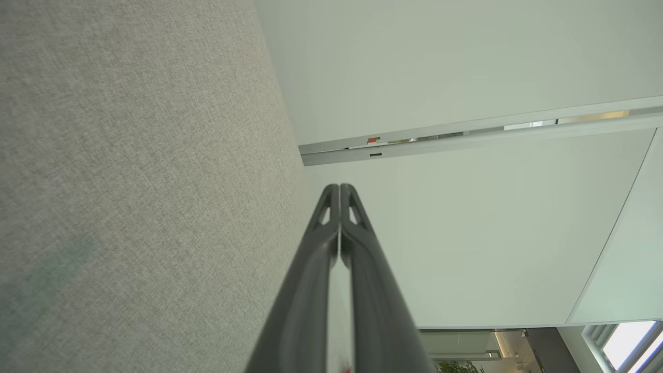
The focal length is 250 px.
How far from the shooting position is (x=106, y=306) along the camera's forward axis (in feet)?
0.428

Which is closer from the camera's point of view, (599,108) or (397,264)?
(599,108)

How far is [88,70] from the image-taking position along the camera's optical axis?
5.20 inches

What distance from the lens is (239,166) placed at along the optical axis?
255mm

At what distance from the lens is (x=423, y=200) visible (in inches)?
31.99

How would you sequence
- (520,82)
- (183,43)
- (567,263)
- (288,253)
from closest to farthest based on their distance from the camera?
1. (183,43)
2. (288,253)
3. (520,82)
4. (567,263)

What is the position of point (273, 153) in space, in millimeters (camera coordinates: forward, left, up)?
(333, 79, 33)

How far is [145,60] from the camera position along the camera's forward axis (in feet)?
0.546

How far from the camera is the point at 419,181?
0.781 m

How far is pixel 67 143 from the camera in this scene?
0.120m

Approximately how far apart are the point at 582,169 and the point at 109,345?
1018 mm

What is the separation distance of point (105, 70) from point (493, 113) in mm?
760

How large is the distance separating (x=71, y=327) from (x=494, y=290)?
1209 millimetres

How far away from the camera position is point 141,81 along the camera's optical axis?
0.163m

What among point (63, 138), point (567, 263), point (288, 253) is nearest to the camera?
point (63, 138)

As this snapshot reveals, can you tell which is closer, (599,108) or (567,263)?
(599,108)

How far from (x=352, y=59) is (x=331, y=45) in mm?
62

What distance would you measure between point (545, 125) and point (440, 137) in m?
0.270

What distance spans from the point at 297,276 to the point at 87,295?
136 mm

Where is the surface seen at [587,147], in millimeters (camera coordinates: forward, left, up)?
(666, -699, 83)

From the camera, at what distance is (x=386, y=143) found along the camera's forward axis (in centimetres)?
73.4

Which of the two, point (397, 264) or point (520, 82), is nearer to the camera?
point (520, 82)

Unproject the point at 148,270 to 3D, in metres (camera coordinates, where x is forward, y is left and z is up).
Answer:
(0.155, 0.116, -0.059)
